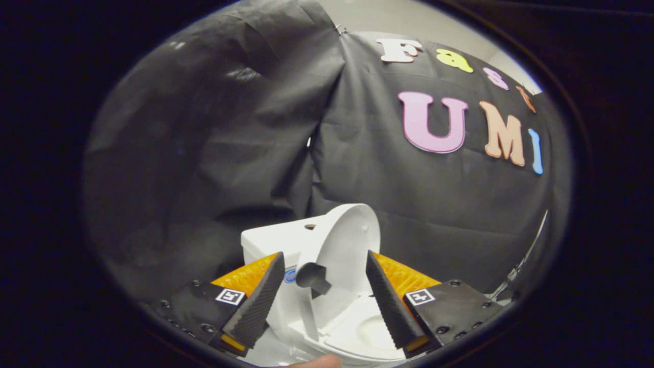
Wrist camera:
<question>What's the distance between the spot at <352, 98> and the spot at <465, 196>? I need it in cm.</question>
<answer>66.7 centimetres</answer>
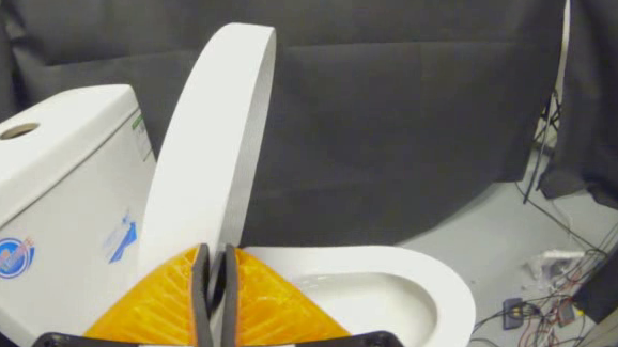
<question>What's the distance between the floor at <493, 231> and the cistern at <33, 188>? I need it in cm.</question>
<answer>113.3 centimetres</answer>
